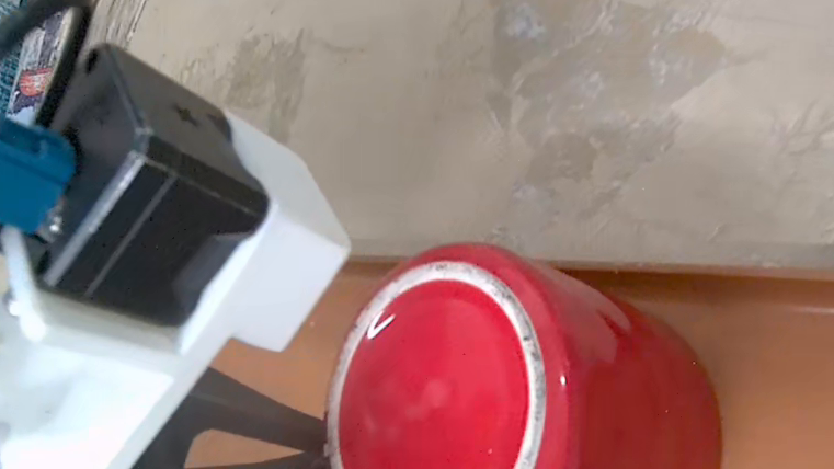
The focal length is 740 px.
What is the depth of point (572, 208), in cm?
27.2
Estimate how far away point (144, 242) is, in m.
0.12
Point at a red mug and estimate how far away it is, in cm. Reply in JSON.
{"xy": [522, 405], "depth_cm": 16.5}
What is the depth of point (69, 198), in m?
0.11
